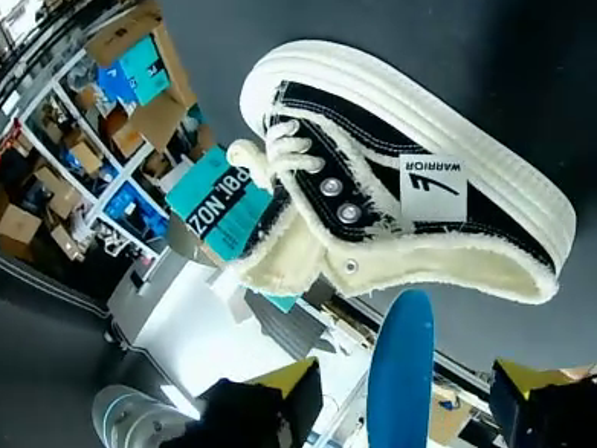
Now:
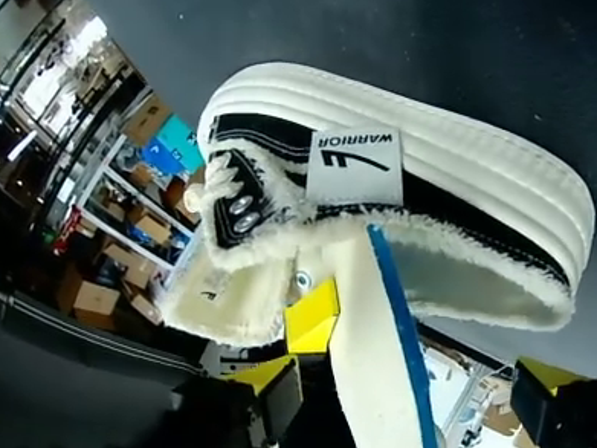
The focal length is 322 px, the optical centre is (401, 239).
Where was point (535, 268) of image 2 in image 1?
[541, 264]
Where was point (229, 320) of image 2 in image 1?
[267, 270]
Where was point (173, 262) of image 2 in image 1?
[98, 194]
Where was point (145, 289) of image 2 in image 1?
[66, 220]
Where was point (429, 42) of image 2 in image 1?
[512, 96]
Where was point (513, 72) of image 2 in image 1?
[557, 136]
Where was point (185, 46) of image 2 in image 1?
out of view
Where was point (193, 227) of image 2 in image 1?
[124, 161]
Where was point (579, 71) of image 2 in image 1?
out of view
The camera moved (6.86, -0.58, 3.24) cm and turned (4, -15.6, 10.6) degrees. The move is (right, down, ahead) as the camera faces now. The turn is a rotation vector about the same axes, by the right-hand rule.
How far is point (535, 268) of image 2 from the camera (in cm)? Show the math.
Match in image 1: (541, 264)
Lens distortion: too large to triangulate
Estimated depth: about 10.3 cm
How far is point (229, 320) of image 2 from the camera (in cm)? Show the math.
Match in image 1: (267, 270)
Lens distortion: too large to triangulate
Estimated depth: about 14.8 cm
